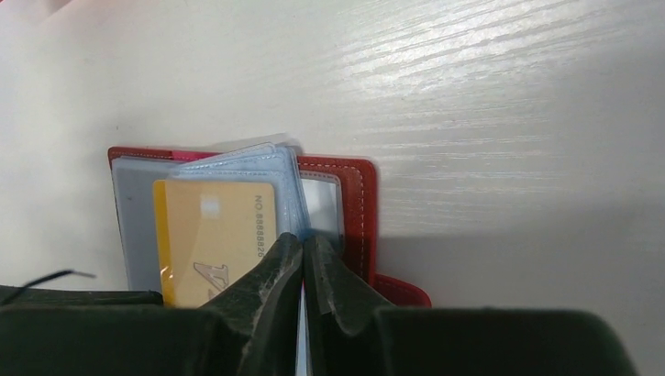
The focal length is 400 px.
(1) how far is the gold credit card @ (x=209, y=244) from point (x=379, y=44) in real life
Give it in cm. Just the number.
Solution: 10.6
(2) For the log: distance between point (x=659, y=245) and point (x=274, y=51) (cm)? Just the number.
Solution: 13.1
(3) Camera-to-gold credit card @ (x=209, y=244) range (cm)? Just the number.
Solution: 16.9
(4) What's the range from the camera to point (x=379, y=44) (cm)? Just the number.
Solution: 12.7
(5) Looking at this photo, what's the depth of point (x=274, y=51) (cm)? Just the number.
Solution: 14.8
(6) What distance is there between point (x=56, y=283) and point (x=529, y=69) (cm)? Just the number.
Solution: 34.6
